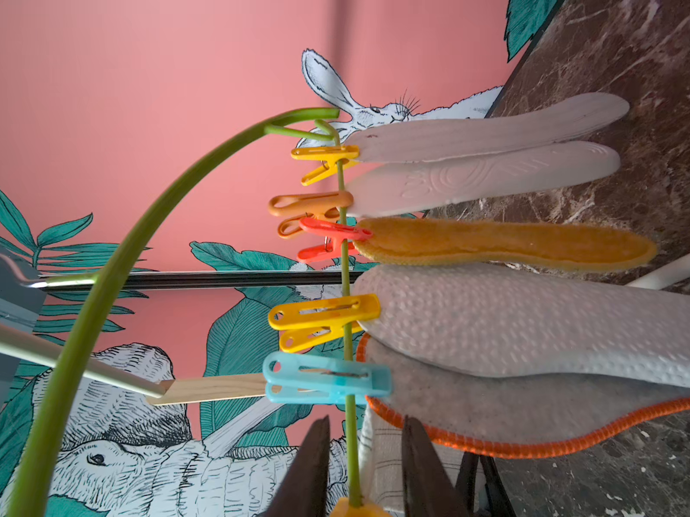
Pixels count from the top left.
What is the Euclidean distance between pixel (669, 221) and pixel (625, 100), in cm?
Around 10.9cm

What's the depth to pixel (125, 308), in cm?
Around 81.8cm

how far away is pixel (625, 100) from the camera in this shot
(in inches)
Around 9.6in

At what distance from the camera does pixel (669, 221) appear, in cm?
Around 21.4cm

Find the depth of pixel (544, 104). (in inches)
Around 12.9in

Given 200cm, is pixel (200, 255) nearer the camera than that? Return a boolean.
True

